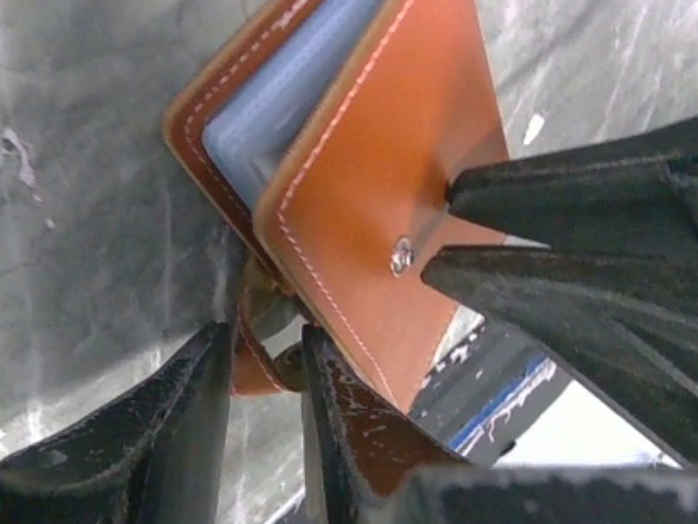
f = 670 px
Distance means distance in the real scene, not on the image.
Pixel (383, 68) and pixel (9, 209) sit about 6.8 cm from each other.
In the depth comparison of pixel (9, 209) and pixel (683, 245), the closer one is pixel (9, 209).
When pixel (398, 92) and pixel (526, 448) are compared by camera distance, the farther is pixel (526, 448).
